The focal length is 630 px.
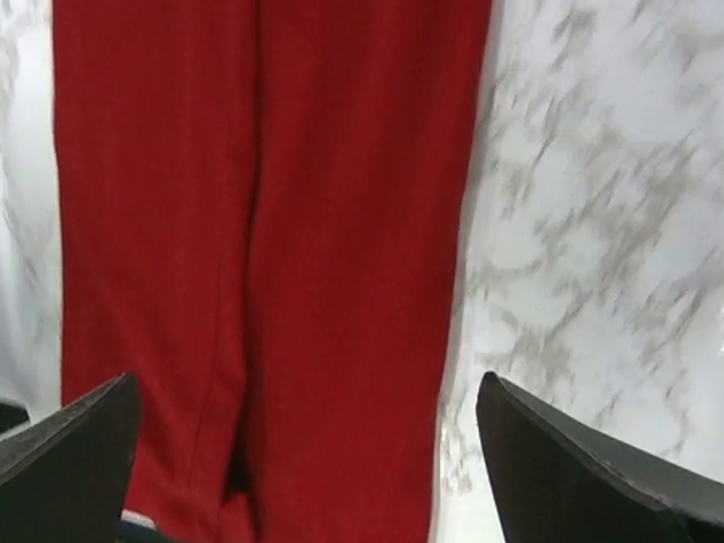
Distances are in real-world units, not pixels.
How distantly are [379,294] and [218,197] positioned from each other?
0.086 metres

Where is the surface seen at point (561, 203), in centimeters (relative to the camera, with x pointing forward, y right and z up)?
(22.2, 6.8, 2.3)

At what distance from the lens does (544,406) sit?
0.396ft

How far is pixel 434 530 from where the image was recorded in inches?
10.16

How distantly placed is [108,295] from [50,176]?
0.251ft

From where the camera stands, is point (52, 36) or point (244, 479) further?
point (52, 36)

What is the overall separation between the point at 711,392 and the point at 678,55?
107 mm

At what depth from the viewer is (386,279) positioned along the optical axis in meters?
0.247

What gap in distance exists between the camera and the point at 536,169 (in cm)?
22.5

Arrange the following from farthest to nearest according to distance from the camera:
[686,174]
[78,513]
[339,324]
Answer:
[339,324] > [686,174] > [78,513]

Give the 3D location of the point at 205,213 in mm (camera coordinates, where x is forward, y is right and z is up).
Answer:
(280, -70, 26)

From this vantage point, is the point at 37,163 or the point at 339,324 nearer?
the point at 339,324

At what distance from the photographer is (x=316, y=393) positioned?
0.267 meters

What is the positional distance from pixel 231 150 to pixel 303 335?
0.085 meters

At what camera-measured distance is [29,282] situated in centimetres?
35.1

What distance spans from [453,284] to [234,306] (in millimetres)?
98

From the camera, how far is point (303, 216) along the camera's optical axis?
26.3cm

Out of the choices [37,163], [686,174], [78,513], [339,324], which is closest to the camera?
[78,513]

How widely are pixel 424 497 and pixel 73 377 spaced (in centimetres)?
20.5

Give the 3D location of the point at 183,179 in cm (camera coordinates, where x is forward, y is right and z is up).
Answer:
(28.4, -8.2, 4.2)

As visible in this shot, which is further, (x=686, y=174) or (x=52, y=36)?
(x=52, y=36)

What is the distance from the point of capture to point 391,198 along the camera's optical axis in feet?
0.795

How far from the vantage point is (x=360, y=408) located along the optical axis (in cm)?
25.9
